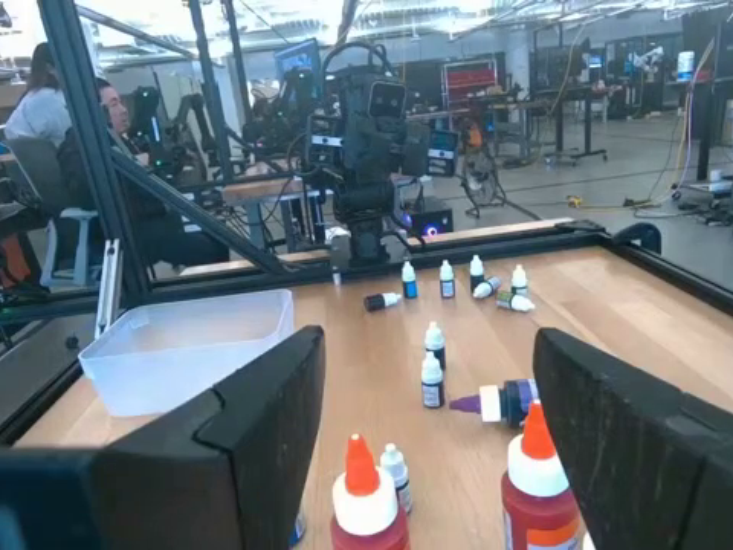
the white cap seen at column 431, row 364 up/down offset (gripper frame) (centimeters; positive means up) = -16.2
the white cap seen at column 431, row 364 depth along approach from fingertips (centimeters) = 26.5
